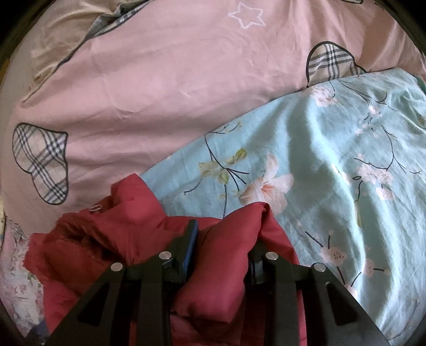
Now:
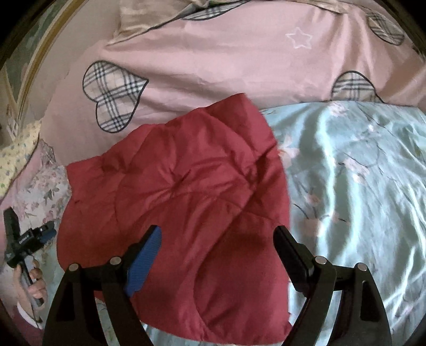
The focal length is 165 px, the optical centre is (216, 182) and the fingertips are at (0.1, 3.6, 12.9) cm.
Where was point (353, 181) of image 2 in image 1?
[379, 200]
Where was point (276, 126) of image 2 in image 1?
[248, 146]
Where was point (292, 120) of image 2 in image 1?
[269, 131]
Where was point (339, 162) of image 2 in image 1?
[353, 175]
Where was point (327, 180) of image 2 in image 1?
[348, 218]
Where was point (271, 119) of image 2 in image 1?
[237, 137]
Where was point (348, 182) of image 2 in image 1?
[375, 207]
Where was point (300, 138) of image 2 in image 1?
[288, 156]
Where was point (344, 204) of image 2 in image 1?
[377, 244]
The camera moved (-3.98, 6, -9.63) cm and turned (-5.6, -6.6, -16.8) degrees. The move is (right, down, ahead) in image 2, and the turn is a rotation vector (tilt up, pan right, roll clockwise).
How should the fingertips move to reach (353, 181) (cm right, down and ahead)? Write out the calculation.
Same point in image 1: (379, 200)
Lens distortion: too large to triangulate
Depth ≈ 18.3 cm
Right of the camera ≈ 20.5 cm
Down from the camera ≈ -0.2 cm
Offset = (right, down, depth) − fingertips = (20.5, -0.2, 18.3) − (0.1, 3.6, 12.9) = (20.4, -3.8, 5.4) cm
Is that point where the fingertips would close? no
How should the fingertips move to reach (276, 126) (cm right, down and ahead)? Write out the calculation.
Same point in image 1: (248, 146)
Lens distortion: too large to triangulate
Depth ≈ 28.6 cm
Right of the camera ≈ 11.6 cm
Down from the camera ≈ -10.7 cm
Offset = (right, down, depth) − fingertips = (11.6, -10.7, 28.6) − (0.1, 3.6, 12.9) = (11.5, -14.3, 15.7) cm
Is that point where the fingertips would close? no
